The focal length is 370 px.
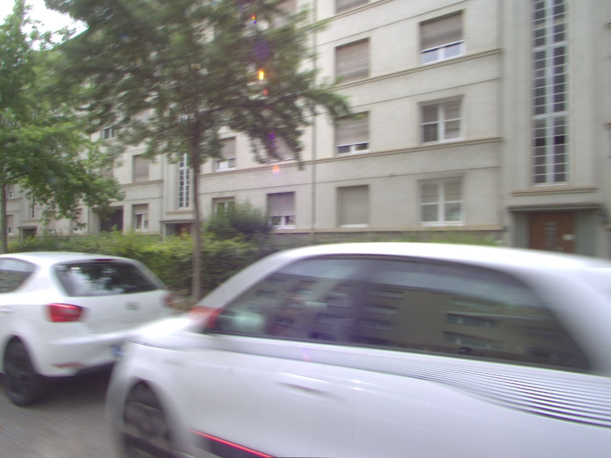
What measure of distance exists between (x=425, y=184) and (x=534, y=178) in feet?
11.5

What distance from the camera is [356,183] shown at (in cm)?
1597

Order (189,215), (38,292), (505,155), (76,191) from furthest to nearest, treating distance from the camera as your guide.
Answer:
(189,215) > (76,191) > (505,155) > (38,292)

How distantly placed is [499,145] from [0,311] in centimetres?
1435

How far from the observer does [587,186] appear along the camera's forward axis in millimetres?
12440

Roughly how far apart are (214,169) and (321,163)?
6467mm

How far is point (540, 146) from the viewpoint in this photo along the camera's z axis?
597 inches

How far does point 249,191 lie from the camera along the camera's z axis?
18.7 m

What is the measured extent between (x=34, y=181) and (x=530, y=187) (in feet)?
59.8

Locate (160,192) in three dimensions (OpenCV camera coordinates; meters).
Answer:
(-8.65, -2.09, 21.95)

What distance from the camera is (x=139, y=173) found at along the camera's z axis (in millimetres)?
23300

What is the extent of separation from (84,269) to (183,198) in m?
19.9

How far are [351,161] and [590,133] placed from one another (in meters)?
7.98

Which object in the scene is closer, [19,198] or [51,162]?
[51,162]

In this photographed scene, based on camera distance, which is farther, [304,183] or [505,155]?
[304,183]

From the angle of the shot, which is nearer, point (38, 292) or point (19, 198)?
point (38, 292)

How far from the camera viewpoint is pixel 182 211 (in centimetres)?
2103

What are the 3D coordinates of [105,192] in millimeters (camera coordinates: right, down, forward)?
(-8875, -1544, 16239)

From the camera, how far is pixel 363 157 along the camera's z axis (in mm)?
15785

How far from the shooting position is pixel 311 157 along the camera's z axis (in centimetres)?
1706

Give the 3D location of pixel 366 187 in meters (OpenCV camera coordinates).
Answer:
(2.53, -1.66, 15.94)

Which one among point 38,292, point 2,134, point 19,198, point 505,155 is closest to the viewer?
point 38,292

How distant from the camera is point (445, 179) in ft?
46.8
